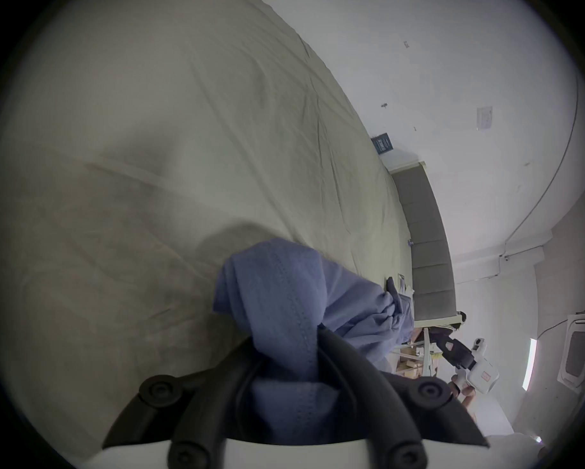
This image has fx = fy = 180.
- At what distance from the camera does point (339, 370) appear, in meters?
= 0.058
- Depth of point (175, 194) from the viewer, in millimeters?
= 88
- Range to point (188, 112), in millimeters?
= 95
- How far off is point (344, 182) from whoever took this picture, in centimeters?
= 30.7
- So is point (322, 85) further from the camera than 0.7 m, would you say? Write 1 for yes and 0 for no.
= 0
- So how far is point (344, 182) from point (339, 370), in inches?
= 11.7
